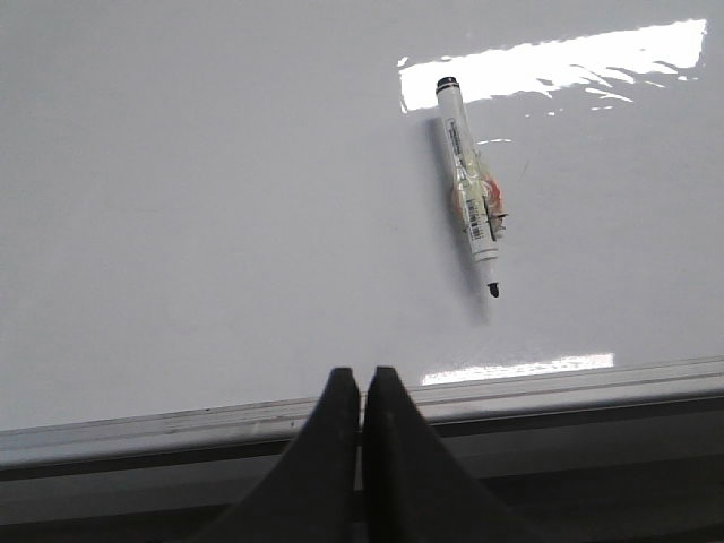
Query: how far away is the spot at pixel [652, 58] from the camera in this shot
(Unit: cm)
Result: Maybe 36.7 centimetres.
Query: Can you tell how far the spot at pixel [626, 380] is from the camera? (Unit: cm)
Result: It's 31.1 centimetres away.
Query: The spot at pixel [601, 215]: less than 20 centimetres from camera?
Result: No
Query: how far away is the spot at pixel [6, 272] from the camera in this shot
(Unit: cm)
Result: I'd say 33.9 centimetres.
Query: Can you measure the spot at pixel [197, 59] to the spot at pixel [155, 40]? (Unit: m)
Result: I get 0.033 metres.
